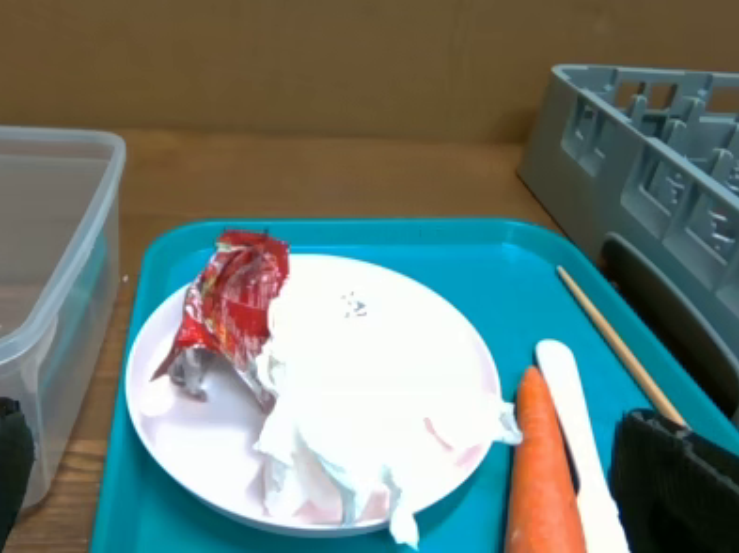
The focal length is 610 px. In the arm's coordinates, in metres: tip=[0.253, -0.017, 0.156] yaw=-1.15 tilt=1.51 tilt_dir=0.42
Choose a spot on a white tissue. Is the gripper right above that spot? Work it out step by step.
White tissue: pixel (352, 429)
Where the gripper would land: below the picture
Error right in the picture ~ 0.023 m
Error up in the picture ~ 0.108 m
Picture right, in the arm's axes = (cos(yaw), sin(yaw)) = (cos(-1.15), sin(-1.15)) = (0.408, -0.913)
Picture up, in the arm's axes = (-sin(yaw), cos(yaw)) = (0.913, 0.408)
Move = error right * picture right + error up * picture up = 0.023 * (0.408, -0.913) + 0.108 * (0.913, 0.408) = (0.108, 0.023) m
Target = tip + move = (0.253, -0.017) + (0.108, 0.023) = (0.361, 0.006) m
Distance to move = sqrt(0.108**2 + 0.023**2) = 0.110 m
Lined up (within 0.02 m)? 0.110 >= 0.02, so no
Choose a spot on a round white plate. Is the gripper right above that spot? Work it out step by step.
Round white plate: pixel (198, 439)
Where the gripper would land: below the picture
Error right in the picture ~ -0.044 m
Error up in the picture ~ 0.128 m
Picture right, in the arm's axes = (cos(yaw), sin(yaw)) = (cos(-1.15), sin(-1.15)) = (0.408, -0.913)
Picture up, in the arm's axes = (-sin(yaw), cos(yaw)) = (0.913, 0.408)
Move = error right * picture right + error up * picture up = -0.044 * (0.408, -0.913) + 0.128 * (0.913, 0.408) = (0.099, 0.092) m
Target = tip + move = (0.253, -0.017) + (0.099, 0.092) = (0.352, 0.075) m
Distance to move = sqrt(0.099**2 + 0.092**2) = 0.135 m
Lined up (within 0.02 m)? 0.135 >= 0.02, so no
